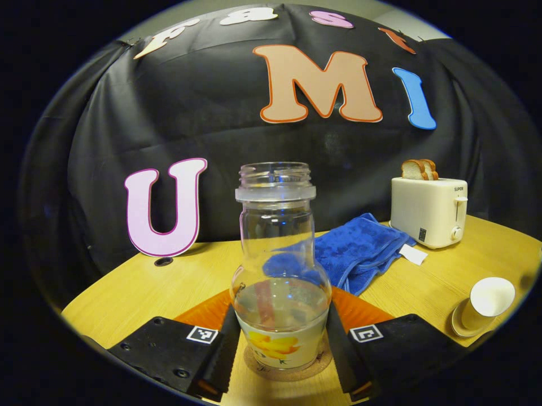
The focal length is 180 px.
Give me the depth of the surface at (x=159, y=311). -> 0.198 m
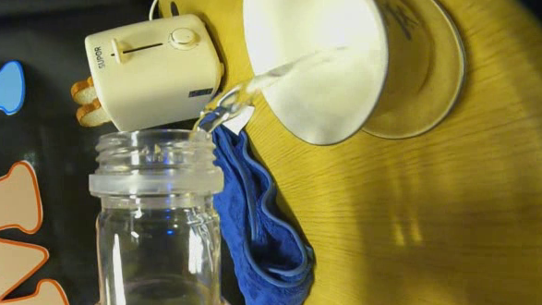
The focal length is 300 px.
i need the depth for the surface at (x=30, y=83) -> 0.490 m
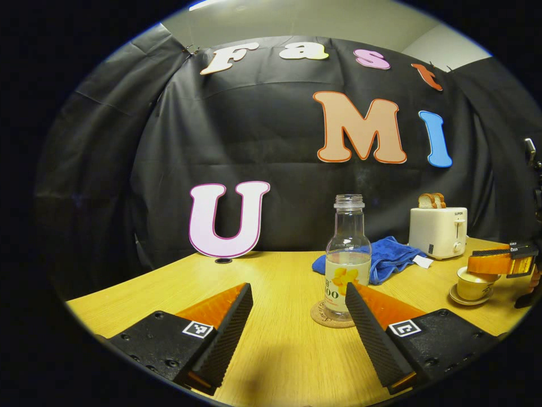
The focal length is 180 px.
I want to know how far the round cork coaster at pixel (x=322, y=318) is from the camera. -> 0.208 m
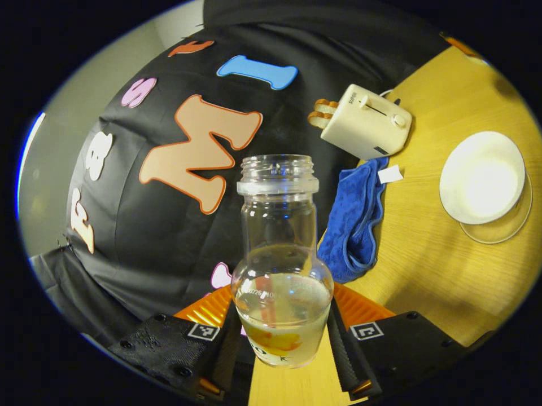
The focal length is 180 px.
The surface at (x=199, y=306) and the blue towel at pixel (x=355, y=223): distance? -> 0.288 m
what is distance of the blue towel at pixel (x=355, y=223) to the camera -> 0.296 m
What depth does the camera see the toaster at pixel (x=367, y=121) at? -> 0.309 m
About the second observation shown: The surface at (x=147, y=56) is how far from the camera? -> 0.349 m
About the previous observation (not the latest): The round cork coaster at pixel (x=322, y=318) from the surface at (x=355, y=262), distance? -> 0.121 m
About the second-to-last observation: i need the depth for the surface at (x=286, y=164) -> 0.643 m
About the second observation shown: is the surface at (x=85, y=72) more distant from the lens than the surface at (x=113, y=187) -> yep
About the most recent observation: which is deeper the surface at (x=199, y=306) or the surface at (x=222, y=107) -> the surface at (x=222, y=107)
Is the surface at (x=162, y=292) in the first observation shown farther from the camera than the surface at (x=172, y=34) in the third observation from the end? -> nope
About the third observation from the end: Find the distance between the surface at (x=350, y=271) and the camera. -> 0.235 m
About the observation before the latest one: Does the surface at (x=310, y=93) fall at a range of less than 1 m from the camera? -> yep
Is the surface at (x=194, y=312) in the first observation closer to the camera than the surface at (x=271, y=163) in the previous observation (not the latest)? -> yep
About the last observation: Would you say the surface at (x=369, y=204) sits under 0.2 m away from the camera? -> nope
